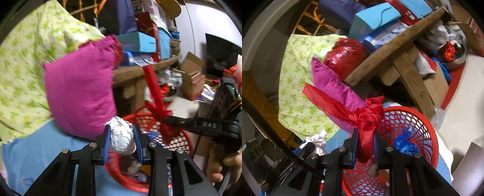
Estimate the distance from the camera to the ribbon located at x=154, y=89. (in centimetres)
15.1cm

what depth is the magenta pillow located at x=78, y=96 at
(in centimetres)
24.7cm

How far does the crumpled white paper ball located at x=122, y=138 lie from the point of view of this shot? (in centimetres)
11.1cm

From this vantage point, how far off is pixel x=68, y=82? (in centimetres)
24.2cm

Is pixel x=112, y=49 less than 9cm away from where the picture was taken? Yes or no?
no

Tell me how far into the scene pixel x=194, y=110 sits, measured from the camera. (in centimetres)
99.8cm

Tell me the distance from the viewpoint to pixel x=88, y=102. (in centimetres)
24.9cm

